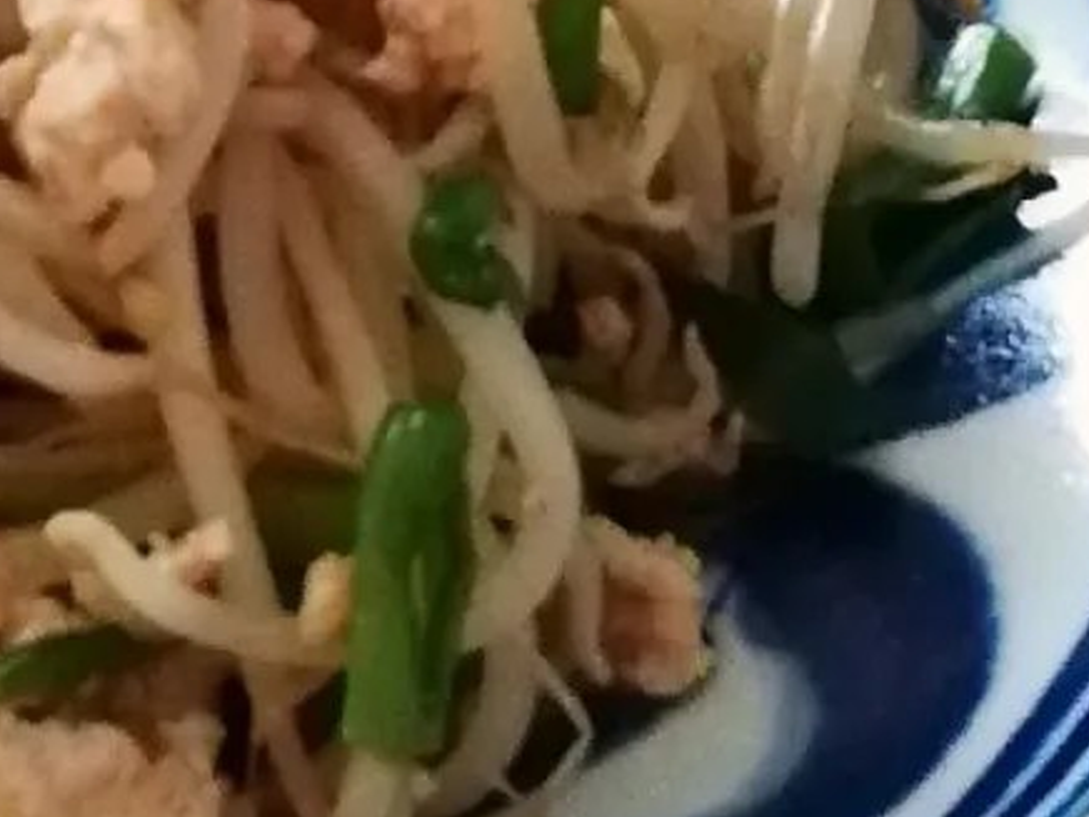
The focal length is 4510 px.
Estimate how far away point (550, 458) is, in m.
0.375
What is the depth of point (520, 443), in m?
0.376
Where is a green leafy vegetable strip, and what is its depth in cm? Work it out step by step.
Location: (408, 583)
Edge pixels: (393, 760), (425, 398)
Size in pixels = sqrt((425 - 393)^2 + (760 - 398)^2) = 363 px
True size: about 2.9 cm
Depth = focal length * true size / size in pixels = 4510 * 2.9 / 363 = 36.0 cm
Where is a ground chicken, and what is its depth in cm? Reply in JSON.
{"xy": [21, 800], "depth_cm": 35.4}
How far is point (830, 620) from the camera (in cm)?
37.8
